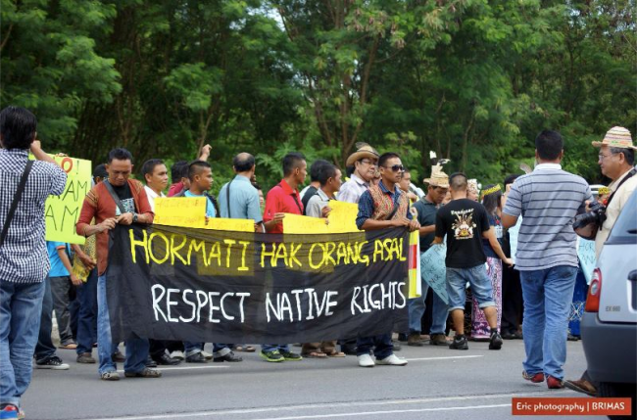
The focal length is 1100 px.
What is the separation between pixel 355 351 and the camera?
41.8ft

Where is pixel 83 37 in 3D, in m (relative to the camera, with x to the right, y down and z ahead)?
(-4.63, -3.40, 21.78)

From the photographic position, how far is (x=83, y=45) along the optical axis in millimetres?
21641

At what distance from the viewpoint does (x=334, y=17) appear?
29.0m

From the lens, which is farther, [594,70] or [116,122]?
[594,70]

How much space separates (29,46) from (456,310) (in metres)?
12.1

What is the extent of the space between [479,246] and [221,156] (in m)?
15.7

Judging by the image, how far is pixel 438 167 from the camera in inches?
558

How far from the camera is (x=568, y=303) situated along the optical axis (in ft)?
30.5

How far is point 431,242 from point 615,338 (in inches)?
300

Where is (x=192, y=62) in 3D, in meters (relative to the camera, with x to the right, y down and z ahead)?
(-3.12, -3.67, 27.39)

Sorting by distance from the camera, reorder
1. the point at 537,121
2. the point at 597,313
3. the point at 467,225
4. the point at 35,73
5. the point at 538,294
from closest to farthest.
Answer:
the point at 597,313 < the point at 538,294 < the point at 467,225 < the point at 35,73 < the point at 537,121

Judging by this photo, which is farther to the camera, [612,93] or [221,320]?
[612,93]

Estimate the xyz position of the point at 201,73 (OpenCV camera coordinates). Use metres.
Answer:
(-2.77, -3.22, 26.11)

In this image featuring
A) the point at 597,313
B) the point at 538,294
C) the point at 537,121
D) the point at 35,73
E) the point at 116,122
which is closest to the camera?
the point at 597,313

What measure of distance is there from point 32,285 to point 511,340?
28.3 feet

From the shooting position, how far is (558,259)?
9273 millimetres

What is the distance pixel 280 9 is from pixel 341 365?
751 inches

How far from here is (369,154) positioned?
13.1 meters

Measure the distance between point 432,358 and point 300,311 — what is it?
1732 mm

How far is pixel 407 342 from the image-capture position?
14.3 meters

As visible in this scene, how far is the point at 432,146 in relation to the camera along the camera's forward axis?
30875mm
